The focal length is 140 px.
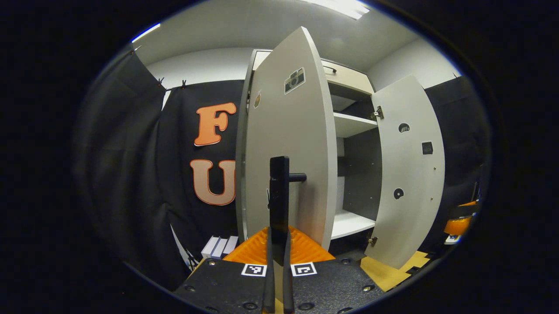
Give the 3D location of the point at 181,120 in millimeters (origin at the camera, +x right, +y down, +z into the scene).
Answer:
(-409, -185, 463)

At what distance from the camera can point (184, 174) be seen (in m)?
0.452

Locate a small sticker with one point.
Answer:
(295, 80)

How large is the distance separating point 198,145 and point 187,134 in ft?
0.269

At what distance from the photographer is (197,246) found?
0.436m

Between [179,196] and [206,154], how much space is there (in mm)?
240

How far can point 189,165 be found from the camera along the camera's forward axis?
1.490ft

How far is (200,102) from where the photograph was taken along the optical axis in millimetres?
472

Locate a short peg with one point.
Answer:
(298,177)

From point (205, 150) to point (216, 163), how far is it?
7.2cm

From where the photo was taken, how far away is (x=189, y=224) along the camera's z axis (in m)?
0.443

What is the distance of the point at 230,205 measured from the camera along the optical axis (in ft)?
1.518

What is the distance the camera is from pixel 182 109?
18.30 inches

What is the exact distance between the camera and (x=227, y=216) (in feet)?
1.503

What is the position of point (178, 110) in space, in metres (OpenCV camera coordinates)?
(-0.438, -0.242, 0.466)

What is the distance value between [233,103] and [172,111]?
11.94 inches
